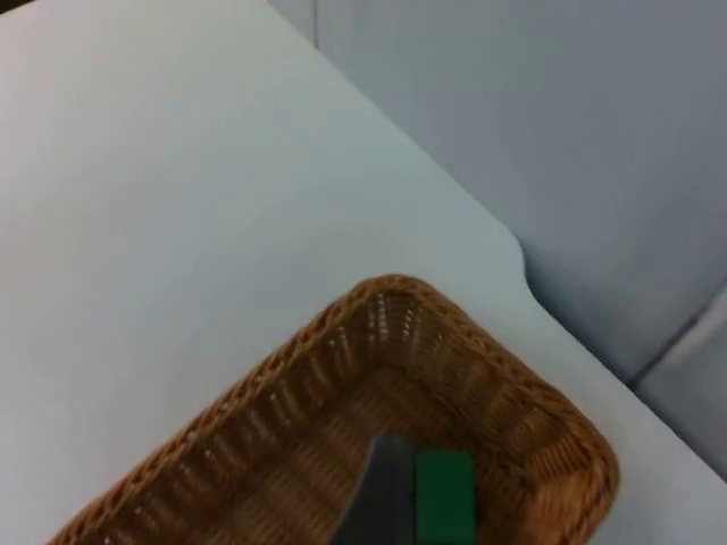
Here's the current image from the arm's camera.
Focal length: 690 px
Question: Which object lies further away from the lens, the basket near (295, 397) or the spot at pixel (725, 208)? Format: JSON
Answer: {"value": "basket near (295, 397)"}

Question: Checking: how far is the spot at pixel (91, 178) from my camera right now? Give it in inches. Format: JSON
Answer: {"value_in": 21.9}

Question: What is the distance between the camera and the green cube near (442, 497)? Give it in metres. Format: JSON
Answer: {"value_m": 0.379}

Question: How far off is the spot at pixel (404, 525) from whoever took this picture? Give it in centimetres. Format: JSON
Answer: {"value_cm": 8.4}

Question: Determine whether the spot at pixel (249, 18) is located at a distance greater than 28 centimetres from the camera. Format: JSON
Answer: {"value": true}

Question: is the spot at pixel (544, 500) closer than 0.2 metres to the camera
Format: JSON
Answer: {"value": false}

